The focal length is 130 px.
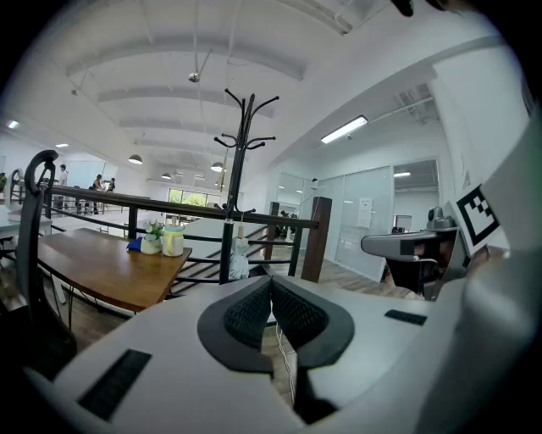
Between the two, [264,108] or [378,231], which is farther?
[264,108]

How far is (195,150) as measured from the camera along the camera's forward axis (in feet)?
14.360

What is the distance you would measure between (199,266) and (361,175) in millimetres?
4180

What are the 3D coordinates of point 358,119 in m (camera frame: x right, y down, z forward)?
(1.574, -1.717, 1.706)

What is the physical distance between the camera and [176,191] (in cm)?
518.1

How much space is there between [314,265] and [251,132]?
4265mm

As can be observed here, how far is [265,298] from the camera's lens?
0.090 m

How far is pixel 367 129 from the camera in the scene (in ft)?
6.739

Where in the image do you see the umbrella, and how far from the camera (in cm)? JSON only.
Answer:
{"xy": [238, 262], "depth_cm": 63.6}

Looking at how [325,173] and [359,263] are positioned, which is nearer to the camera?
[359,263]

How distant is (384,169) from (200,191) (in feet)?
22.040

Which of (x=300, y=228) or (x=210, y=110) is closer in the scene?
(x=300, y=228)

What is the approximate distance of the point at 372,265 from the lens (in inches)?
87.69

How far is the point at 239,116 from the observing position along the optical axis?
122.57 inches

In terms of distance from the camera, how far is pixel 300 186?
4.151m

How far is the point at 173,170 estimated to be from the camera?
4991 millimetres

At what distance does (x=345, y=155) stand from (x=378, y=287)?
321.6 centimetres

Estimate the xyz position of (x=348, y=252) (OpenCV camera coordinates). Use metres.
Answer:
(1.960, 0.924, 2.880)
